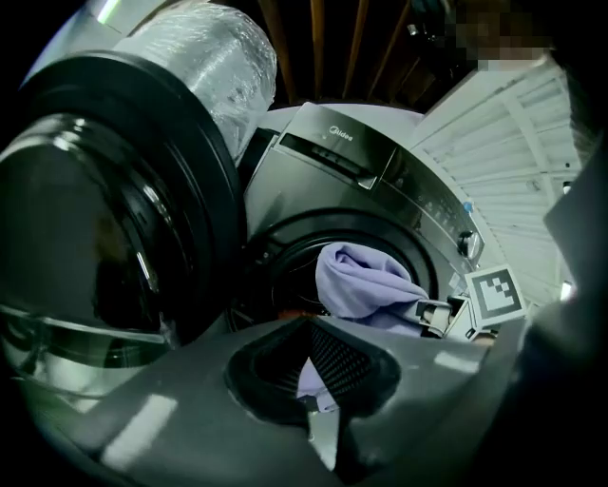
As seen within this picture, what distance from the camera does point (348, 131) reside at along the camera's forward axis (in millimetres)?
216

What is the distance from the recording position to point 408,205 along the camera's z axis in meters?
0.225

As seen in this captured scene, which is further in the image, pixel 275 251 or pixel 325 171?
pixel 275 251

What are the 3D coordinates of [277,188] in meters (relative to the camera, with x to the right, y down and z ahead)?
(-0.049, -0.102, 0.245)

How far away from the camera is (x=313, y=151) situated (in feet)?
0.752

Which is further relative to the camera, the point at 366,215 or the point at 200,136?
the point at 366,215

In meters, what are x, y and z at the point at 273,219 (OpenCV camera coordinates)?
(-0.058, -0.048, 0.252)

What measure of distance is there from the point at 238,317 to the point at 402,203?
1.400 ft

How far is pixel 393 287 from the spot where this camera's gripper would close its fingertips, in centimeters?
11.0

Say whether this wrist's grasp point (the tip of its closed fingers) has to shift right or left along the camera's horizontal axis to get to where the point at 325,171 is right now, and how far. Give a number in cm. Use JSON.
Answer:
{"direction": "right", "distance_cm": 2.7}

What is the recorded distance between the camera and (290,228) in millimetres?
258

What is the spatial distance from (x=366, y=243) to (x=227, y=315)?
1.146 feet

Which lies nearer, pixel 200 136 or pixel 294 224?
pixel 200 136

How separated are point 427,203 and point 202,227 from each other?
1.214 ft

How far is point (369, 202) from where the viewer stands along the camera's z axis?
9.09 inches

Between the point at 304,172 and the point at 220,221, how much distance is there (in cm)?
16.1

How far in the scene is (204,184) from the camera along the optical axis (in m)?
0.128

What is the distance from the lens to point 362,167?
0.223 meters

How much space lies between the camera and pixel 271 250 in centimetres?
27.2

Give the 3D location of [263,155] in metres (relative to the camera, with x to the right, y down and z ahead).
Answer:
(-0.080, -0.173, 0.243)

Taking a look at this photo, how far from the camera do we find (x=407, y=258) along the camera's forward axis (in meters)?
0.255

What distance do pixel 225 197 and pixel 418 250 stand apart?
34.1 centimetres

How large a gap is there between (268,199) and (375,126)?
24.8 cm

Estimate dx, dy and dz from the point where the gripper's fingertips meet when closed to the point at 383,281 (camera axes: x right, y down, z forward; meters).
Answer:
(0.086, -0.011, 0.047)
